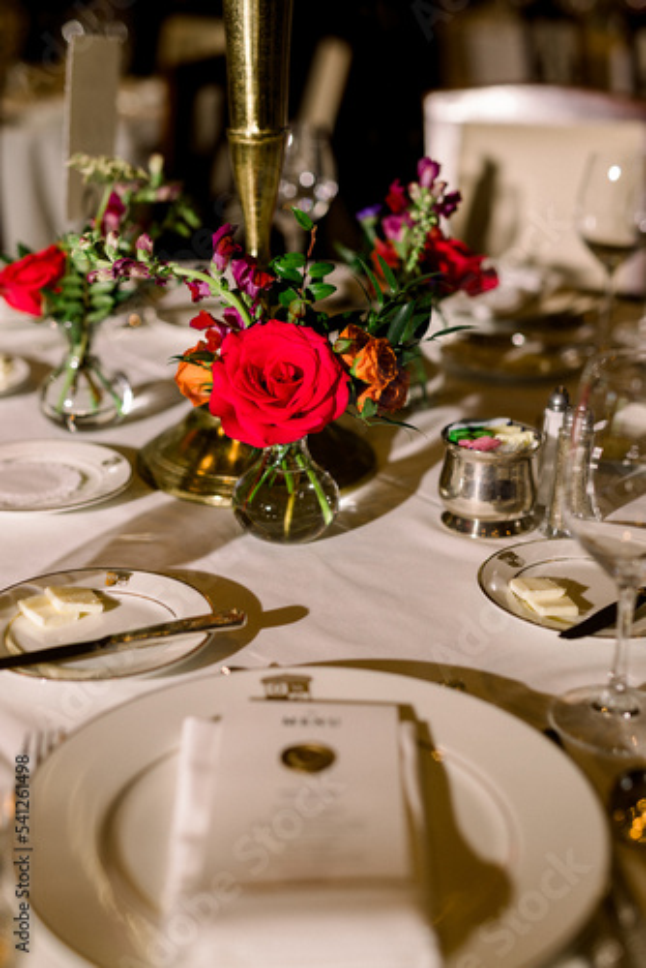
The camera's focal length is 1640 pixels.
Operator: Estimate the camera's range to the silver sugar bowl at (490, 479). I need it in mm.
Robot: around 1123 mm
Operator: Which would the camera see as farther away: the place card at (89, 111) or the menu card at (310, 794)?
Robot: the place card
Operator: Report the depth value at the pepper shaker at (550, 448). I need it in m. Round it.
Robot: around 1.17 m
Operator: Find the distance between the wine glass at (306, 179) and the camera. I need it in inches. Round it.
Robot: around 69 in
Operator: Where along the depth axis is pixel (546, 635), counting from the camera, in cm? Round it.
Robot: around 101 cm
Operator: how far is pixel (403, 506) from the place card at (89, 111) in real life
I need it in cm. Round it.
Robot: around 44 cm
